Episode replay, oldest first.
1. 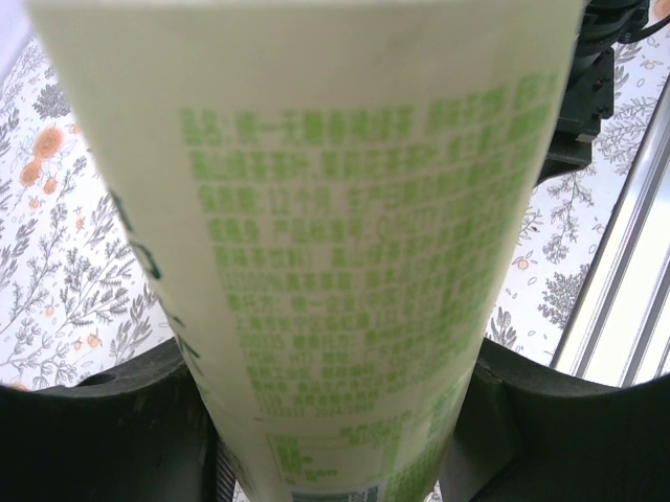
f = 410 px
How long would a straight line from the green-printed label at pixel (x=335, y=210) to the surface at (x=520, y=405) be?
Approx. 4.5 cm
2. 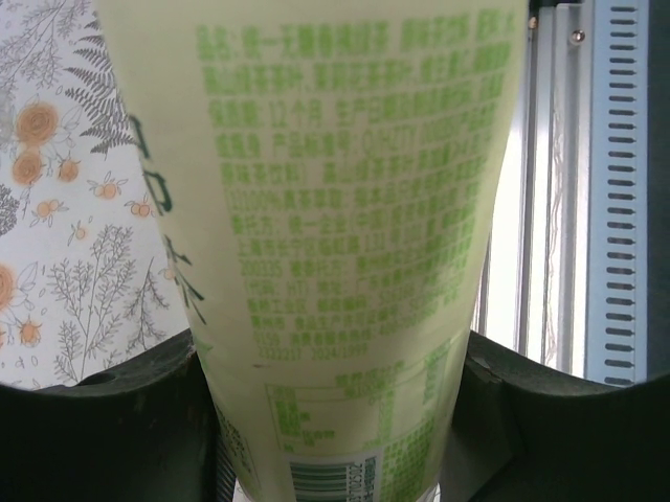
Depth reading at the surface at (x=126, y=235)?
Approx. 33.6 cm
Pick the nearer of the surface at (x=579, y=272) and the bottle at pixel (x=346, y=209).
The bottle at pixel (x=346, y=209)
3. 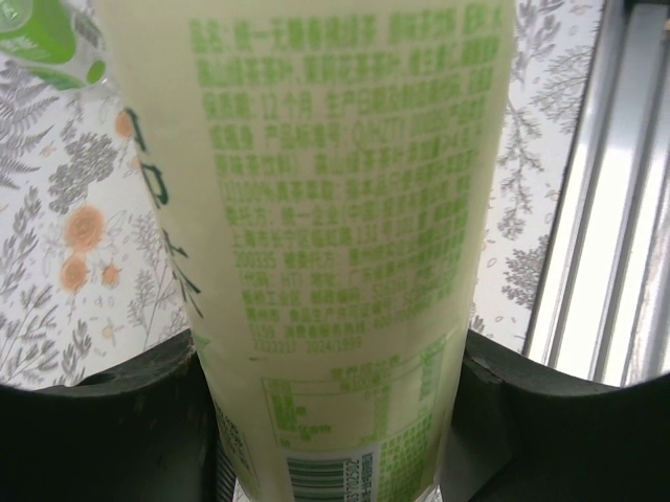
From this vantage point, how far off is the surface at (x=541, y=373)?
Approx. 8.0 cm
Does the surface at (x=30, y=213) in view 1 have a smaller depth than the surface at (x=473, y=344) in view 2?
No
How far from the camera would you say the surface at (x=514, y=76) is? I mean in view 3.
Approx. 31.2 cm
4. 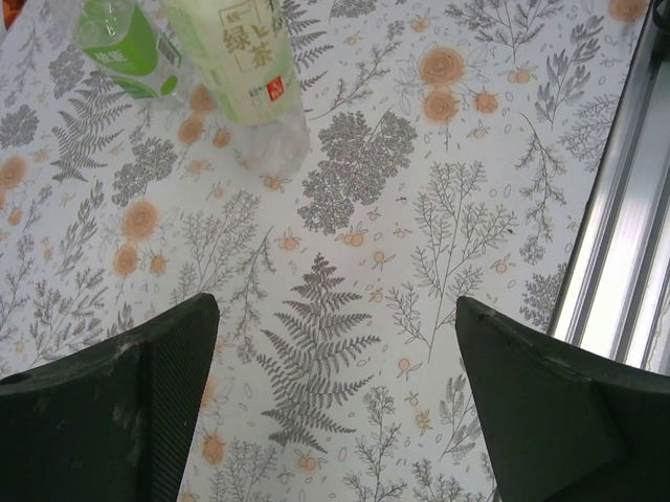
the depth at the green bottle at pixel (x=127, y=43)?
Approx. 34.7 cm
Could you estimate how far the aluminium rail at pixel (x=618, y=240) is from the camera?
Approx. 30.5 cm
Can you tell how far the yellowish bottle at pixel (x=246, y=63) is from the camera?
Approx. 24.4 cm
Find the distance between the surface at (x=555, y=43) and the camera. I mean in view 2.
Approx. 32.4 cm
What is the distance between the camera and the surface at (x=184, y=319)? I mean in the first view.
Approx. 6.3 cm
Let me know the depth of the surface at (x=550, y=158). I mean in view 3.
Approx. 29.8 cm
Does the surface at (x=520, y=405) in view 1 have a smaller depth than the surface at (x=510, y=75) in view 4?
Yes
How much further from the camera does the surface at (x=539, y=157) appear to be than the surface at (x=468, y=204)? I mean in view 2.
Approx. 25.2 cm
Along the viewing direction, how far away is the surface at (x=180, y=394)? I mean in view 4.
Approx. 10.9 cm
